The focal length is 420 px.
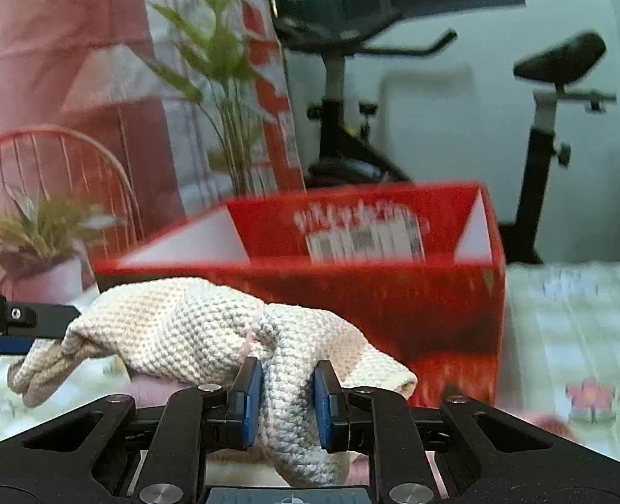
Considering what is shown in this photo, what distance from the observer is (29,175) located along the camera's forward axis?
1.980 feet

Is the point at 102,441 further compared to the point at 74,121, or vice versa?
the point at 74,121

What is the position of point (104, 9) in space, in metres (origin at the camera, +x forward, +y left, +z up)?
(0.668, 0.397, 0.485)

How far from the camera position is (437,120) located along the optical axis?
1.264 meters

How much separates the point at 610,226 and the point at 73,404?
52.33 inches

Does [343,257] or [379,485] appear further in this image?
[343,257]

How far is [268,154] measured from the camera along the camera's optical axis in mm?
1061

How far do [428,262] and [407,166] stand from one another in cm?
121.5

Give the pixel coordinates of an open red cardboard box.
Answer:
(364,270)

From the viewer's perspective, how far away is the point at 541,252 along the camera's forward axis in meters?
1.178

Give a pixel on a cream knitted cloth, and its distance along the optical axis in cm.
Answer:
(199, 328), 14.8 cm

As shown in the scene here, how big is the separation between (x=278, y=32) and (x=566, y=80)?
0.747 meters

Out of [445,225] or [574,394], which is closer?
[574,394]

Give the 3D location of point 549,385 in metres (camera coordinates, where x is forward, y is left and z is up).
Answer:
(0.281, -0.188, -0.101)

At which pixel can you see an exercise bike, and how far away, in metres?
(551, 99), 0.806 metres

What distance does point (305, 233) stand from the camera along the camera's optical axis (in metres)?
0.488

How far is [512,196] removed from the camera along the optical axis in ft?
3.900

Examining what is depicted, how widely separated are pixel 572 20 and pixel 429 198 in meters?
0.991

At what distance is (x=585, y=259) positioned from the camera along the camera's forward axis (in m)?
1.100

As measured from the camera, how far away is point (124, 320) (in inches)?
6.18
